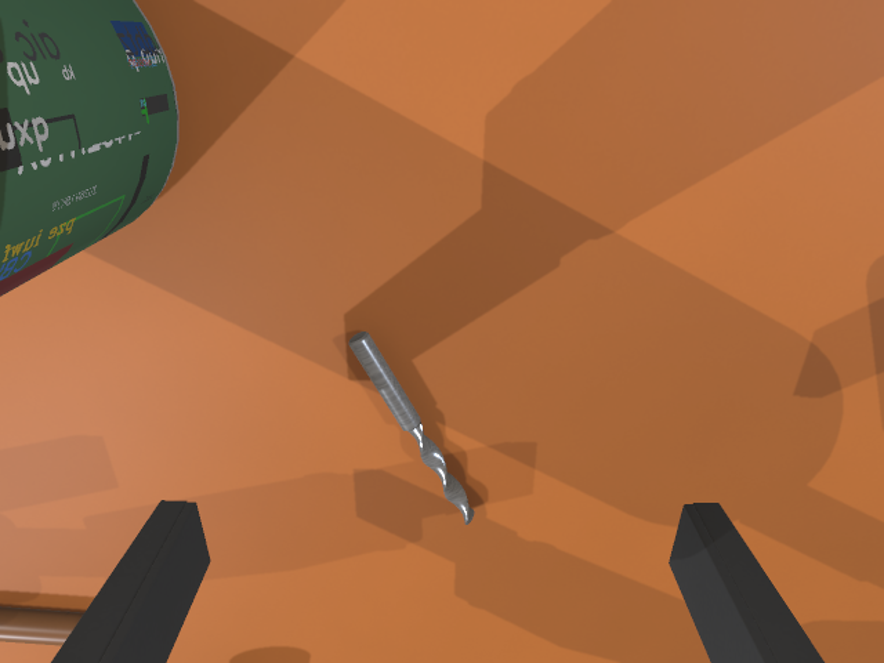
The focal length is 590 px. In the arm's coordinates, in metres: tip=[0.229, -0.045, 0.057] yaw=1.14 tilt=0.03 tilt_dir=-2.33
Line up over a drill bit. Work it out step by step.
Drill bit: pixel (408, 417)
Going straight down, the gripper lands at: (443, 439)
Error right in the picture ≈ -0.007 m
Error up in the picture ≈ 0.009 m
Picture right, in the arm's axes = (cos(yaw), sin(yaw)) = (cos(1.14), sin(1.14)) = (0.418, 0.909)
Picture up, in the arm's axes = (-sin(yaw), cos(yaw)) = (-0.909, 0.418)
Move = error right × picture right + error up × picture up = -0.007 × (0.418, 0.909) + 0.009 × (-0.909, 0.418) = (-0.011, -0.003) m
Target = tip + move = (0.229, -0.045) + (-0.011, -0.003) = (0.218, -0.048) m
Length of the move = √((-0.011)² + (-0.003)²) = 0.011 m
Lined up before moving (within 0.02 m)? 0.011 < 0.02, so yes
